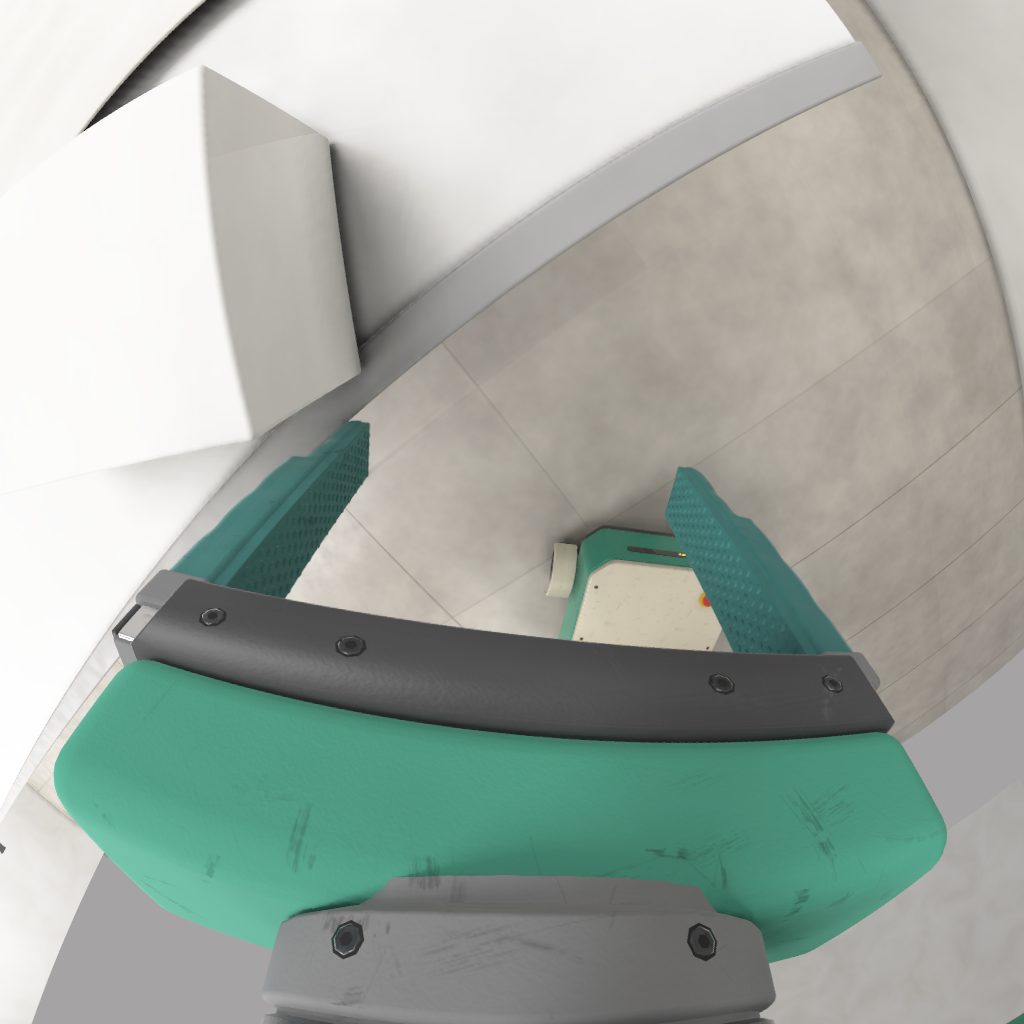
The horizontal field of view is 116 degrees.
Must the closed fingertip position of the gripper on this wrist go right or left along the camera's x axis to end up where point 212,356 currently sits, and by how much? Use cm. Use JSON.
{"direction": "left", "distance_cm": 7.6}

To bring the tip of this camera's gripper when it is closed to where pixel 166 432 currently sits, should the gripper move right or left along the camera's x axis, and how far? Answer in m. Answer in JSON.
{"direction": "left", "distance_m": 0.095}

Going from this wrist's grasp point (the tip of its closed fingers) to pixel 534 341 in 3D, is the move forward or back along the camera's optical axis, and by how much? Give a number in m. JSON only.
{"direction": "forward", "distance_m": 0.820}

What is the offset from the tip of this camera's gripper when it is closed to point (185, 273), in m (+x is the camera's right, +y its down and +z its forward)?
(-0.082, -0.039, -0.115)

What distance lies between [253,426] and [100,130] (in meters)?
0.099

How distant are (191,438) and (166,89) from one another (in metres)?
0.093

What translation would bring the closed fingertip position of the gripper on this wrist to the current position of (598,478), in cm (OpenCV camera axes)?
(19.8, -6.1, 95.9)

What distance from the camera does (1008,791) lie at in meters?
2.269

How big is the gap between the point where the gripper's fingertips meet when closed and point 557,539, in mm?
1043

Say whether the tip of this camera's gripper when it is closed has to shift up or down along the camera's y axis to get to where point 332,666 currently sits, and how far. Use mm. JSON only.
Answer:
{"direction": "down", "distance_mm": 40}

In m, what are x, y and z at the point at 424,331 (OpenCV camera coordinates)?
(-0.034, -0.070, 0.185)

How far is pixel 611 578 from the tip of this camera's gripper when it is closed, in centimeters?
86.0

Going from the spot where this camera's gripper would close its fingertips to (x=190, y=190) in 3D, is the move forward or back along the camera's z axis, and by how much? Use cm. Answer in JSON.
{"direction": "back", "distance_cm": 12.4}

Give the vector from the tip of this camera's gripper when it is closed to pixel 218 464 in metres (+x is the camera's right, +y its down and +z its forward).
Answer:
(-0.146, -0.005, 0.007)

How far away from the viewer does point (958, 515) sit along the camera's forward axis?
1.192m

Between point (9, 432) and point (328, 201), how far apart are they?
14.3cm

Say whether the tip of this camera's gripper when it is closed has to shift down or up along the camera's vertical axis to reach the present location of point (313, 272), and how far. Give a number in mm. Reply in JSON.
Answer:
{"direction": "up", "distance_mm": 61}

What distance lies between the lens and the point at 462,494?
1190 mm

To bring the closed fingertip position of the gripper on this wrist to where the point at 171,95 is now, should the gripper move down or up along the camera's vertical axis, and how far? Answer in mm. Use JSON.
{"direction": "up", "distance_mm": 83}

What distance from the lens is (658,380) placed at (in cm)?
105.8
